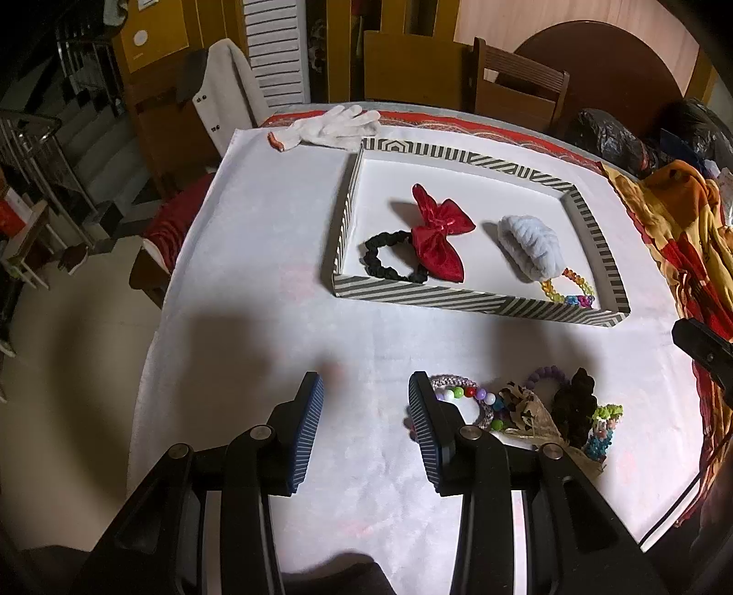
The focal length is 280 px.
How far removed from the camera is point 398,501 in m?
0.172

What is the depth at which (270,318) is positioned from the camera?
239 millimetres

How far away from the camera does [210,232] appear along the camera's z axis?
28.8 cm

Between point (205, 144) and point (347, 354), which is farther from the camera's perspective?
point (205, 144)

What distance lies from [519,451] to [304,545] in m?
0.183

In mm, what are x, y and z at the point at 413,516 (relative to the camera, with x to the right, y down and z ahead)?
(35, 157, 167)

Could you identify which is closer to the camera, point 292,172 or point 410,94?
point 292,172

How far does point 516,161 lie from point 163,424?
1.995 ft

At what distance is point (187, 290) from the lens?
0.820 ft

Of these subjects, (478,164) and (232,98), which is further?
(232,98)

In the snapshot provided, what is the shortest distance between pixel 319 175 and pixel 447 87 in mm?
766

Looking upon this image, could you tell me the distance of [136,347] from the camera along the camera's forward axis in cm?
99.4

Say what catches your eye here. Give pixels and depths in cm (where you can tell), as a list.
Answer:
- coloured bead bracelet (468, 392)
- white glove (330, 126): 39.2 cm
- rainbow bead bracelet (568, 288)
- brown scrunchie (575, 403): 18.7 cm
- striped tray (458, 302): 23.4 cm
- white fluffy scrunchie (532, 247): 24.6 cm

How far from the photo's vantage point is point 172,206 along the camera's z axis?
0.773 meters

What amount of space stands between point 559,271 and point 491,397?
0.508 feet

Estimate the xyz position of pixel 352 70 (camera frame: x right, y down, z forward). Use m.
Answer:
(-0.053, -0.844, 0.740)

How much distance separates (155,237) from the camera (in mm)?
701

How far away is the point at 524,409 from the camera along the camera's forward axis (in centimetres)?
17.1
